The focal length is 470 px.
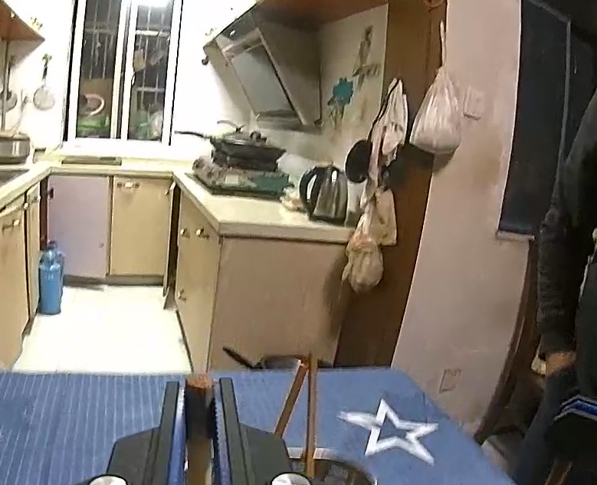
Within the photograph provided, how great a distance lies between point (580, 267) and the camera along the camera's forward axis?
2.314 feet

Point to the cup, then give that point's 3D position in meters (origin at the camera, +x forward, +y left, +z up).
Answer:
[339,472], at (0.362, -0.042, -0.190)

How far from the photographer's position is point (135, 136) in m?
3.263

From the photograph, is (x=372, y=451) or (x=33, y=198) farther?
(x=33, y=198)

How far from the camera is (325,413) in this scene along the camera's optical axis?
2.212 ft

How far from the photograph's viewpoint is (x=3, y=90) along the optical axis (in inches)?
103.83

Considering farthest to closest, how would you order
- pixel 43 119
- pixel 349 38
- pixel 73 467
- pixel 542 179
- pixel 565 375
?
pixel 43 119 > pixel 349 38 > pixel 542 179 > pixel 565 375 > pixel 73 467

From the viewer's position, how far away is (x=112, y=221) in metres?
2.761

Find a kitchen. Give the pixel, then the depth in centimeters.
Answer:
(136, 162), 298.3 centimeters

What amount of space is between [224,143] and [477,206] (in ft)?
3.864

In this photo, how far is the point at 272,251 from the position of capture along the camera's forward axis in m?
1.625

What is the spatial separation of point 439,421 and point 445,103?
3.208 ft

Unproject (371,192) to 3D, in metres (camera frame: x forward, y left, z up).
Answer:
(1.549, -0.244, 0.165)

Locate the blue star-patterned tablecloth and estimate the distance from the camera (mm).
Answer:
[44, 437], 491 mm

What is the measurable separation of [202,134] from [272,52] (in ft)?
2.026

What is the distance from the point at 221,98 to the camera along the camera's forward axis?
319.6 centimetres

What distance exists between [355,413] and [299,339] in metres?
1.103

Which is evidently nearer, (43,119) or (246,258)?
(246,258)

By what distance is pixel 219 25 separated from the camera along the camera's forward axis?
251.1 cm

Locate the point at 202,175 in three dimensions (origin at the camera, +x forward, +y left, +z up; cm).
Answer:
(231.9, 47.3, 33.9)
